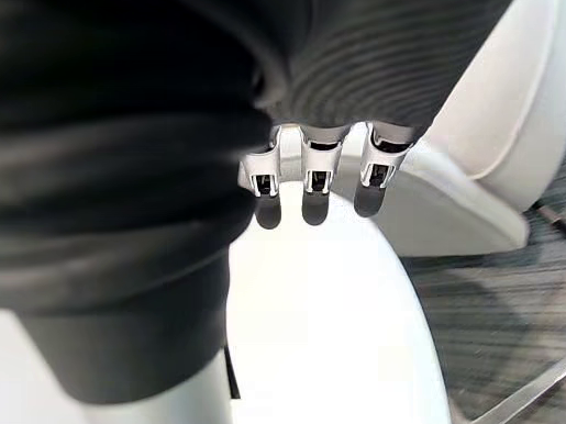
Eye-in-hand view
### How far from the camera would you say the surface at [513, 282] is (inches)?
Approx. 24.4 inches.

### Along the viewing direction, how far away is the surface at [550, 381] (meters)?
Approx. 0.507 meters.

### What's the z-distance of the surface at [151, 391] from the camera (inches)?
Approx. 2.3 inches.

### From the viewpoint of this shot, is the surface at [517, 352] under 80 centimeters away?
Yes.

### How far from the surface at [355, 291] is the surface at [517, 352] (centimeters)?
Approx. 55.6 centimeters.

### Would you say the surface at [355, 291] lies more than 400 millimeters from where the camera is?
No.

